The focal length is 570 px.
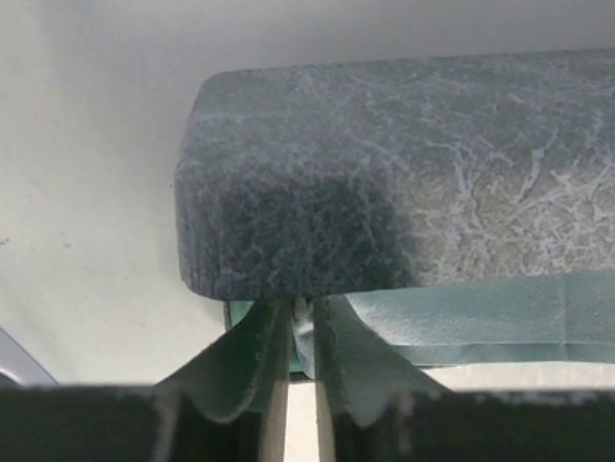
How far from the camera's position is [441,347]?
17.3cm

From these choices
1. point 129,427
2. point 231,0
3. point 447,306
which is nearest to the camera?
point 129,427

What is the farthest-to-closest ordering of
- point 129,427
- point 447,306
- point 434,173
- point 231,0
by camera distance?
1. point 447,306
2. point 231,0
3. point 434,173
4. point 129,427

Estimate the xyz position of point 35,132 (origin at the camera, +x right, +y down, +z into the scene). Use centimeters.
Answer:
(-6.6, -2.4, 13.6)

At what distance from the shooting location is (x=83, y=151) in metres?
0.140

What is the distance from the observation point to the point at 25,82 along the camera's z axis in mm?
132

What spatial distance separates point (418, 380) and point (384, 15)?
92 millimetres

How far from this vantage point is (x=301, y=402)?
0.175 meters

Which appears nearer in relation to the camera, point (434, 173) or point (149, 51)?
point (434, 173)

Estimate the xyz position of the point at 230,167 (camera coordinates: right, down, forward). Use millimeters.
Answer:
(-9, -8, 68)

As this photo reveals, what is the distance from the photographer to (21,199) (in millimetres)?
142

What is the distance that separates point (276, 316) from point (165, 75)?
0.064m

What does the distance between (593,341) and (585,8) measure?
94mm

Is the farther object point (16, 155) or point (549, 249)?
point (16, 155)

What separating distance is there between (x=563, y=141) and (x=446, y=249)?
0.063 feet

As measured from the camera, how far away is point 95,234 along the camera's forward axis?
0.149 meters

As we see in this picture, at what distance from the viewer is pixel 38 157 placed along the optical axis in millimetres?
139

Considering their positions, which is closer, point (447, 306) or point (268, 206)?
point (268, 206)

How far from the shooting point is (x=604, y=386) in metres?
0.189

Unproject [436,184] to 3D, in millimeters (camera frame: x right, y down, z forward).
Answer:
(14, -5, 63)

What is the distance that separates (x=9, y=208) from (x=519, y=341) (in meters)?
0.147

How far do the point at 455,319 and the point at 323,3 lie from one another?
0.096 meters

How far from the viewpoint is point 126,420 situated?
0.119 feet
